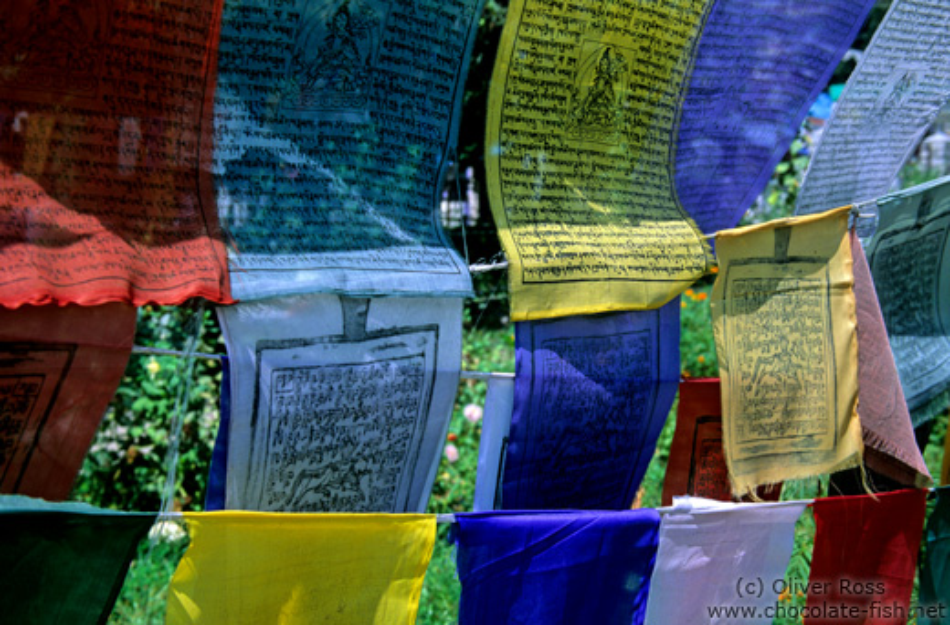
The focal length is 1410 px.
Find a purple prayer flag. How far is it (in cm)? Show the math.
Location: (589, 408)
Edges: (536, 508), (676, 298)
Apparent size = √((676 - 536)² + (508 - 298)²) = 252 px
Real size ≈ 26.0 cm
Distance = focal length × real size / apparent size = 1410 × 26.0 / 252 = 145.5 cm
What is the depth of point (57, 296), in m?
1.114
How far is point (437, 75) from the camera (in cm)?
131.1
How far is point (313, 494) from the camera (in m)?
1.290
